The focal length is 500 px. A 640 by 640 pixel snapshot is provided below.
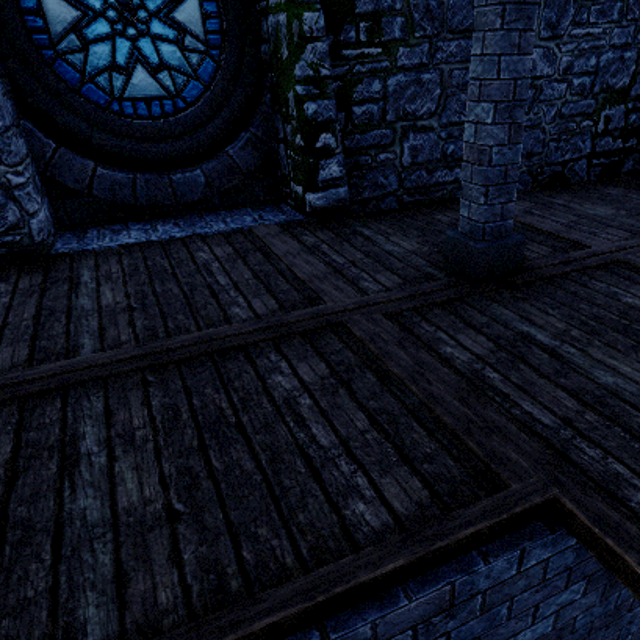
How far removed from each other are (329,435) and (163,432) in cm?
94

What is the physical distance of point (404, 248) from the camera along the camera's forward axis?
18.1ft

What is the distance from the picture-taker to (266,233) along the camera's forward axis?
614 centimetres

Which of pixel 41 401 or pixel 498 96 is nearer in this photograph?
pixel 41 401

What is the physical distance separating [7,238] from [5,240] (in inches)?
0.9

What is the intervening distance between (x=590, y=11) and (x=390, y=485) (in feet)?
25.1

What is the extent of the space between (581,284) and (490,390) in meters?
2.09

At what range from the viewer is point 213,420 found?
2955mm

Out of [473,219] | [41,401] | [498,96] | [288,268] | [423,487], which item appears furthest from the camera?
[288,268]

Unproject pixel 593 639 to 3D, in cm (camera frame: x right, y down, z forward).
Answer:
(180, 210, 288)

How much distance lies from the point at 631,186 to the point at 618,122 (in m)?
1.12

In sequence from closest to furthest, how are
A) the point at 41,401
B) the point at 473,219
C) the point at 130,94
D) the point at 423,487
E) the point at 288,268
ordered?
the point at 423,487 → the point at 41,401 → the point at 473,219 → the point at 288,268 → the point at 130,94

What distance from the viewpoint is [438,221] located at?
251 inches

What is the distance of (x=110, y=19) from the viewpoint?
631 centimetres

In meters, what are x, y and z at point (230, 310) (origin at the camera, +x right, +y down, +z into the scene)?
(-0.71, -0.05, 4.30)

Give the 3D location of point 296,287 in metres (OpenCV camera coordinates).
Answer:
(-0.18, -0.28, 4.70)

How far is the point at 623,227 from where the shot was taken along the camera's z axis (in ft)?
18.8

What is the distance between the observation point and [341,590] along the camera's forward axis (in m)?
1.82

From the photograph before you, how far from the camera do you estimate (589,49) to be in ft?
23.6

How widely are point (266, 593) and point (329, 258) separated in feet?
12.7

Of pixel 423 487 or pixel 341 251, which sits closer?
pixel 423 487

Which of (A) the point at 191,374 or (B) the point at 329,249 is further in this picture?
(B) the point at 329,249

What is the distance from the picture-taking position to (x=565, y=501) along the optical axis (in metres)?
2.08
